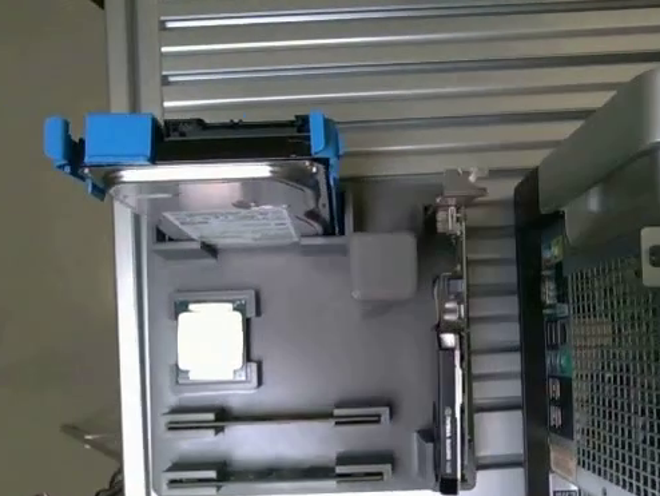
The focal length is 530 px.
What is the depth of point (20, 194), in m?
1.25
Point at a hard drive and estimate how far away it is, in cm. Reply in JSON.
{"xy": [222, 215], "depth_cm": 27.0}
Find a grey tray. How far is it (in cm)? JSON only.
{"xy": [297, 336], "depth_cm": 35.6}
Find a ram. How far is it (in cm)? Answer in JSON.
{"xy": [277, 469], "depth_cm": 35.1}
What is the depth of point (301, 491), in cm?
35.3
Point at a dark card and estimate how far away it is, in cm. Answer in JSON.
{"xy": [452, 388], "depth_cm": 28.0}
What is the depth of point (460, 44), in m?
0.37
